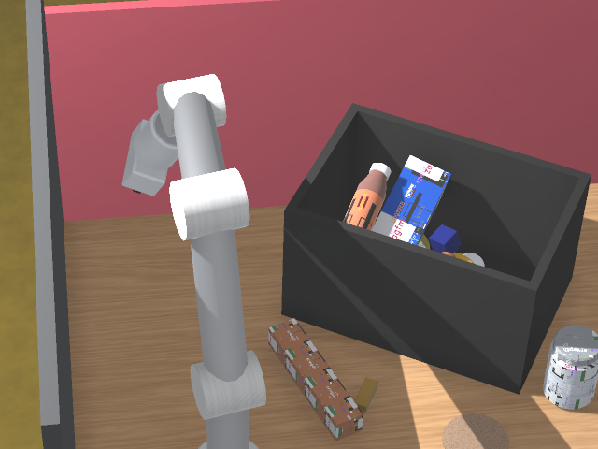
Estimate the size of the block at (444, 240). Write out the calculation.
True span ~ 4.2 cm
Opposite edges: (435, 250), (455, 230)
Span in pixels = sqrt((455 - 435)**2 + (250 - 230)**2) = 28 px
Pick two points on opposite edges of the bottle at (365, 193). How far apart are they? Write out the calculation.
True span ~ 4.1 cm
Opposite edges: (356, 189), (382, 200)
Span in pixels = sqrt((382 - 356)**2 + (200 - 189)**2) = 28 px
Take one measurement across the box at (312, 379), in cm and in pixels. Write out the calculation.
True span ~ 5.5 cm
Opposite edges: (300, 389), (330, 368)
Span in pixels = sqrt((330 - 300)**2 + (389 - 368)**2) = 37 px
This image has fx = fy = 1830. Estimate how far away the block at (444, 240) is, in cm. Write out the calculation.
Depth = focal length * true span / span in pixels = 1830 * 4.2 / 28 = 274.5 cm
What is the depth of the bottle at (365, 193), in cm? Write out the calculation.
Depth = focal length * true span / span in pixels = 1830 * 4.1 / 28 = 268.0 cm
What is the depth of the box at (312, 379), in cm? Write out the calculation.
Depth = focal length * true span / span in pixels = 1830 * 5.5 / 37 = 272.0 cm
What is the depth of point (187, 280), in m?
2.829
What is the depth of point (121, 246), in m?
2.877
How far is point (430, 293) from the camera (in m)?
2.617
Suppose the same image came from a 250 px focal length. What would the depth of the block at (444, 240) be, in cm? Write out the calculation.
Depth = focal length * true span / span in pixels = 250 * 4.2 / 28 = 37.5 cm
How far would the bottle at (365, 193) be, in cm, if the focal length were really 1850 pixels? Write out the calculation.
Depth = focal length * true span / span in pixels = 1850 * 4.1 / 28 = 270.9 cm
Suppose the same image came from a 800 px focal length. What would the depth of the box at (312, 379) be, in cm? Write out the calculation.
Depth = focal length * true span / span in pixels = 800 * 5.5 / 37 = 118.9 cm
